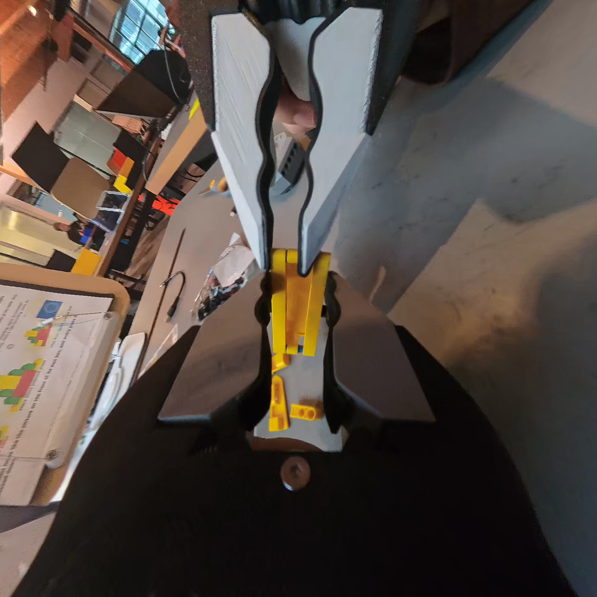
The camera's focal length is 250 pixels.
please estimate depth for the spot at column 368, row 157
8.3 in
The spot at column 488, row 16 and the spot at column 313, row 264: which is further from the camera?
the spot at column 488, row 16
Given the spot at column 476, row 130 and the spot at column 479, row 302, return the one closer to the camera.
the spot at column 479, row 302
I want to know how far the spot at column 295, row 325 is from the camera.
6.0 in
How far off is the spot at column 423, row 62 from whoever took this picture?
7.3 in
